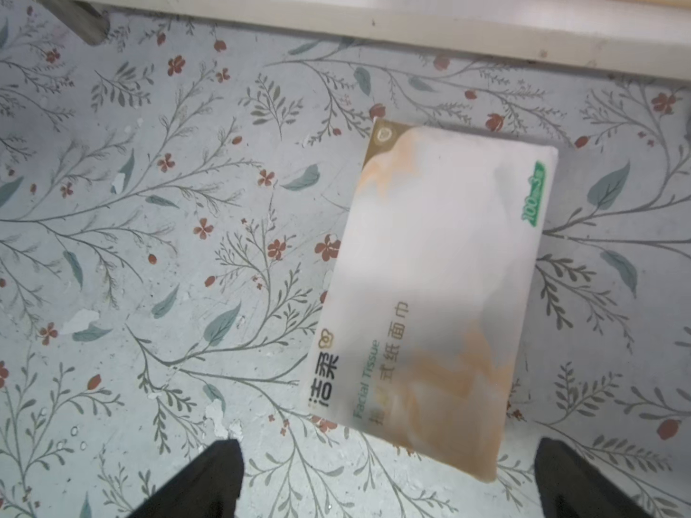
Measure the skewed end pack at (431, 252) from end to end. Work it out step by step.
Actual size ≈ 13.0 cm
Edges: (394, 444), (455, 132)
Size in the image = sqrt((455 - 394)^2 + (444 - 132)^2) = 318 px
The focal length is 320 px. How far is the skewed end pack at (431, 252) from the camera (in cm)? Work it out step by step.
Distance from the camera = focal length * actual size / size in the image = 320 * 13.0 / 318 = 13.1 cm
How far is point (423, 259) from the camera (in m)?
0.14
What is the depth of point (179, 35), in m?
0.26
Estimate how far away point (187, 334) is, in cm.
21.5
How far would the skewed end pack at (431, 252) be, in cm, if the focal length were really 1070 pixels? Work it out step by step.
Distance from the camera = focal length * actual size / size in the image = 1070 * 13.0 / 318 = 43.7 cm
